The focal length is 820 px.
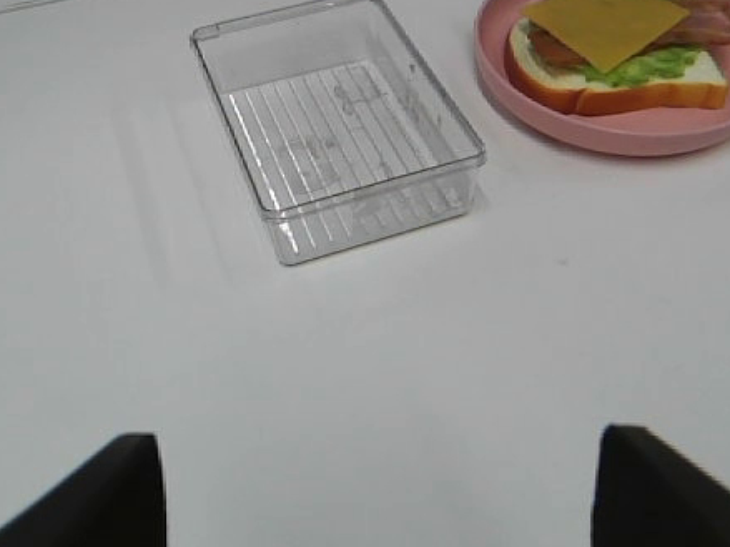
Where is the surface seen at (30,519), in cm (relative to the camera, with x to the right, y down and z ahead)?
(-3.7, 2.7, 9.2)

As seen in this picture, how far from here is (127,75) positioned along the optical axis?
23.66 inches

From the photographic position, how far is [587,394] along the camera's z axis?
1.354 ft

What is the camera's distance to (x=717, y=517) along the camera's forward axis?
3.55 inches

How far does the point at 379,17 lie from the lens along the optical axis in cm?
56.3

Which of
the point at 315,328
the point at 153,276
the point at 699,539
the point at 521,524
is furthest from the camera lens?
the point at 153,276

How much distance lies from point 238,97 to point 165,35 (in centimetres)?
10.0

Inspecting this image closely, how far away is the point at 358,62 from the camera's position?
23.64 inches

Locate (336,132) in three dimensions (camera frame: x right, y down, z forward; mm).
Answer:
(-19, -95, 551)

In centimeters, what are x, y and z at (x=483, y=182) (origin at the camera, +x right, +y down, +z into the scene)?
(7.5, -5.8, 51.7)

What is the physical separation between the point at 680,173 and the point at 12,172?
0.43 meters

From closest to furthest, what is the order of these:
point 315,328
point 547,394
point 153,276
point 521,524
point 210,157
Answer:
point 521,524
point 547,394
point 315,328
point 153,276
point 210,157

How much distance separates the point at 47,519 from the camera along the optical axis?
0.09 metres

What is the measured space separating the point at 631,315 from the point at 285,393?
0.19 m

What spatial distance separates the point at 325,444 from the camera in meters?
0.40

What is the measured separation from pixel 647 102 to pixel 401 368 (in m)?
0.26

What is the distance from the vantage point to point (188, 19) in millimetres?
645

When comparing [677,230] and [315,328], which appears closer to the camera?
[315,328]

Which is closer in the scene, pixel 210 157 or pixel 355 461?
pixel 355 461

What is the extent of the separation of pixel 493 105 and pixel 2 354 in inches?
13.62

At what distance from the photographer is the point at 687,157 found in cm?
52.5

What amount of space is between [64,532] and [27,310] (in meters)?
0.40
